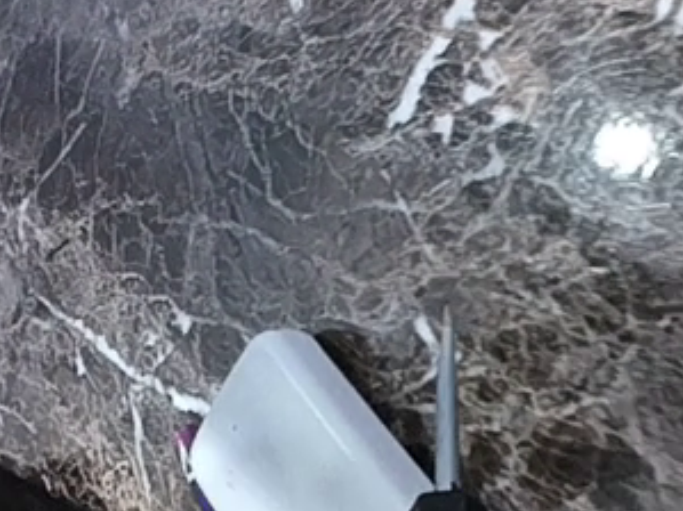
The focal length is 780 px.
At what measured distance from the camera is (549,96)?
0.164 metres

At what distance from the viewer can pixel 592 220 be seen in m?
0.154

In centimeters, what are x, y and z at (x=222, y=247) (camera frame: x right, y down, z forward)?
(-3.6, -0.3, 23.3)

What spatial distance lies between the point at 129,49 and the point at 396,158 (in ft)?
0.468

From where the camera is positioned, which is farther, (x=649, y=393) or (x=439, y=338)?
(x=439, y=338)

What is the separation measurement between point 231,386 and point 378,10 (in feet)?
0.344

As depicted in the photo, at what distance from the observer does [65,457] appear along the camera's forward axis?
29.7 cm

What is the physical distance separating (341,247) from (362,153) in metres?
0.024

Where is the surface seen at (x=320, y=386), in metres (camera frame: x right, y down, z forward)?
(-0.005, 0.031, 0.182)

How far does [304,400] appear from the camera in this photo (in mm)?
181

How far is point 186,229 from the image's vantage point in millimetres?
248

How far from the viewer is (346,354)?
19.7 centimetres

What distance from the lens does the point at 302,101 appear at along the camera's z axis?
216 mm

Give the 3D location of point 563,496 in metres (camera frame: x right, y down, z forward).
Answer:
(0.046, 0.050, 0.153)

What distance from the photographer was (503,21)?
17.3 cm

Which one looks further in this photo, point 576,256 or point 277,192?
point 277,192

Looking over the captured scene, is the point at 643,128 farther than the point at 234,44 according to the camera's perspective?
No

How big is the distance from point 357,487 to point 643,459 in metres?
0.063

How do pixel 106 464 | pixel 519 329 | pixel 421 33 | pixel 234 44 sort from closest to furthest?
pixel 519 329 < pixel 421 33 < pixel 234 44 < pixel 106 464

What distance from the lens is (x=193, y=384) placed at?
24.0 cm

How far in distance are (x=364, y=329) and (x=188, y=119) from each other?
0.103 meters

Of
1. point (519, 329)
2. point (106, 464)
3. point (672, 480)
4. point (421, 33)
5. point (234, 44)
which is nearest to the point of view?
point (672, 480)

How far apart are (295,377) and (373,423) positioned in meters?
0.022
